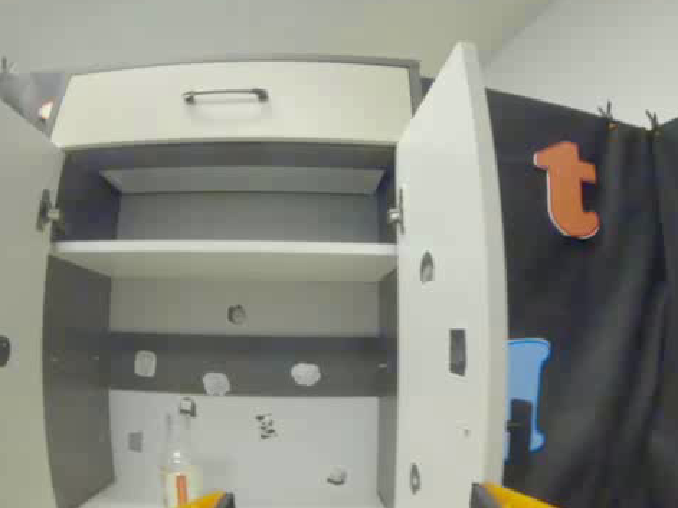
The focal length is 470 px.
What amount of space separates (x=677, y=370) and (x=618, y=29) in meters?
1.458

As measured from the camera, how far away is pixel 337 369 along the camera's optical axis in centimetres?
78.7

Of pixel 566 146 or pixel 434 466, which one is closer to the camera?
pixel 434 466

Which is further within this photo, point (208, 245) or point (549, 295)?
point (549, 295)

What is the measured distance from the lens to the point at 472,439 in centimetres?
30.9

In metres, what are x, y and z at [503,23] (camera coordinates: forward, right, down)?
(2.133, 0.879, -1.460)

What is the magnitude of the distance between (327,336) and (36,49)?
8.459ft

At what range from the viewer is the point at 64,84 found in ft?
1.845

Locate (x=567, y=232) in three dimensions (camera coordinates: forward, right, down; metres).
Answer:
(0.992, 0.536, -0.069)

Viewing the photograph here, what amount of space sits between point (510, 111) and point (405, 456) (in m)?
0.961

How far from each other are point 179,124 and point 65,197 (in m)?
0.198

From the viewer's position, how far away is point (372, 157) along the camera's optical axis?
0.651m

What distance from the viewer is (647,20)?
1223 mm

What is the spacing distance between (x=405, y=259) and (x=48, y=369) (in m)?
0.513

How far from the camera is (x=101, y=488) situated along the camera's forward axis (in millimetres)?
646

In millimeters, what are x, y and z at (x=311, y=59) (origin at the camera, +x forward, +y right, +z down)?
(627, -40, -327)

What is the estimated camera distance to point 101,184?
27.69 inches

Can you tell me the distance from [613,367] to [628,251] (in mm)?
337

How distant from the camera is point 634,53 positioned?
51.34 inches

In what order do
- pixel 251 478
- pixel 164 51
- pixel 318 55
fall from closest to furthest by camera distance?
1. pixel 318 55
2. pixel 251 478
3. pixel 164 51

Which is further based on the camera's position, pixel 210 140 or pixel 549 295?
pixel 549 295

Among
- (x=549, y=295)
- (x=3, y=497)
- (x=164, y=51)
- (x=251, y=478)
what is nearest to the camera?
(x=3, y=497)

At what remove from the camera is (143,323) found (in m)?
0.777
